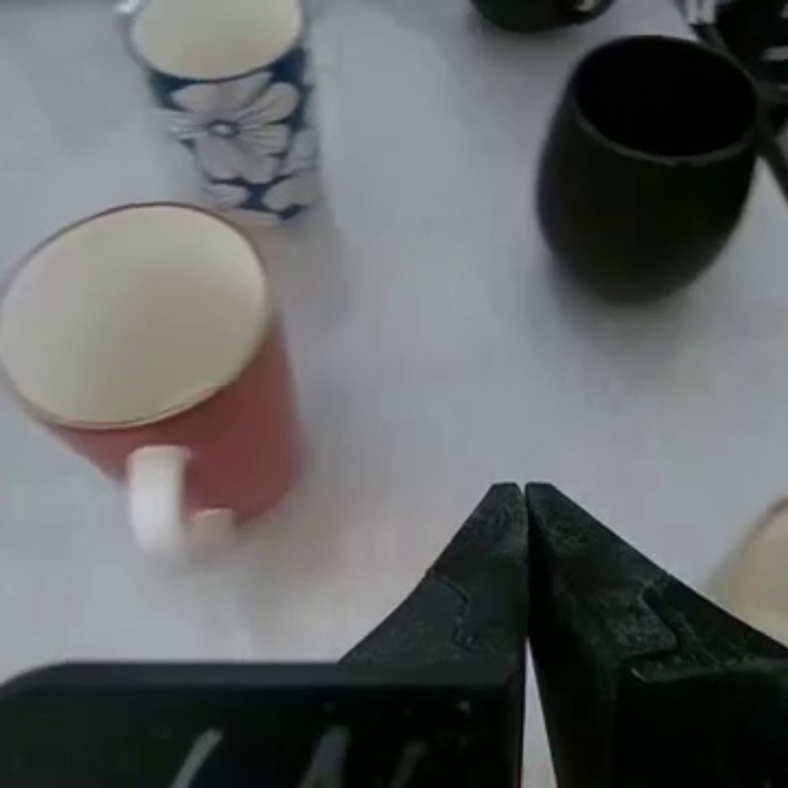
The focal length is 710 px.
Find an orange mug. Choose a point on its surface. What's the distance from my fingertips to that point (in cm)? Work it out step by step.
Where the fingertips would meet: pixel (522, 525), depth ≈ 11.0 cm
Orange mug: pixel (136, 327), depth ≈ 23.7 cm
Forward = object depth − fingertip depth = 23.7 − 11.0 = 12.7 cm
Right of the fingertips ≈ -11.7 cm
Down from the fingertips ≈ -4.4 cm
Distance = √(forward² + right² + down²) = √(12.7² + (-11.7)² + (-4.4)²) = 17.8 cm
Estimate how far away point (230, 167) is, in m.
0.362
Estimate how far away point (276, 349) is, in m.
0.255
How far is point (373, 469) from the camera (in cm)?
34.0
